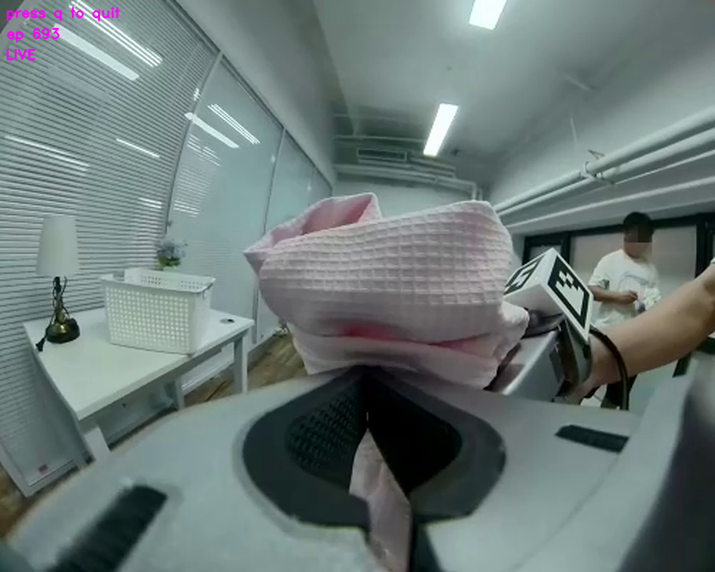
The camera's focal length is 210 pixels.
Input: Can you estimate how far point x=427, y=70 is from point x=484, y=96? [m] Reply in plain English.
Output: About 0.80 m.
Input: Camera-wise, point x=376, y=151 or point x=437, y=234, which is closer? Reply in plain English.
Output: Point x=437, y=234, I think.
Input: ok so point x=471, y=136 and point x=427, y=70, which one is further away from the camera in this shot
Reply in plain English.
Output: Point x=471, y=136, by depth.
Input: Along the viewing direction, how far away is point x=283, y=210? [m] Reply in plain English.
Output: Around 2.29 m.
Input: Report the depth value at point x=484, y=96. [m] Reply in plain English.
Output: Point x=484, y=96 sits about 1.78 m away.
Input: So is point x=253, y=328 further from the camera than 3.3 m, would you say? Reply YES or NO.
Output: NO.
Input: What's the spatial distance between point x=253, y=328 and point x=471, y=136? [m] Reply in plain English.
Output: Roughly 4.07 m in a straight line.
